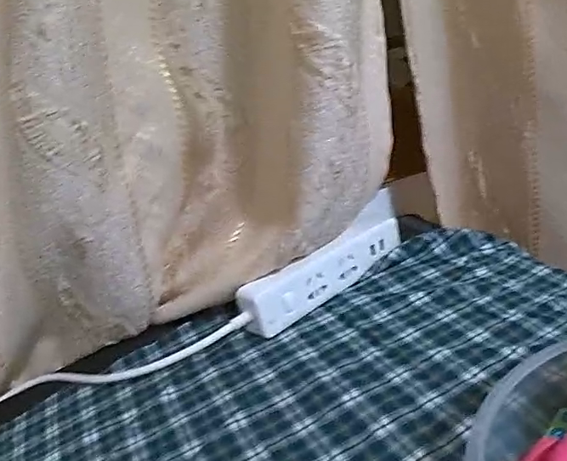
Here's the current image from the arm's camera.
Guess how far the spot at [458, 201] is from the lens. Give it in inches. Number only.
24.4
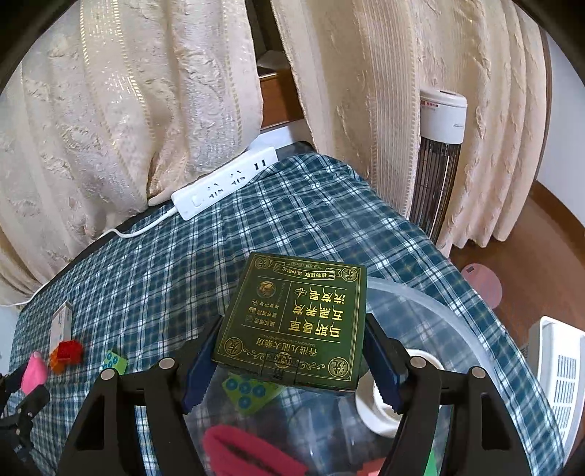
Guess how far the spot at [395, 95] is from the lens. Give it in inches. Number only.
10.2
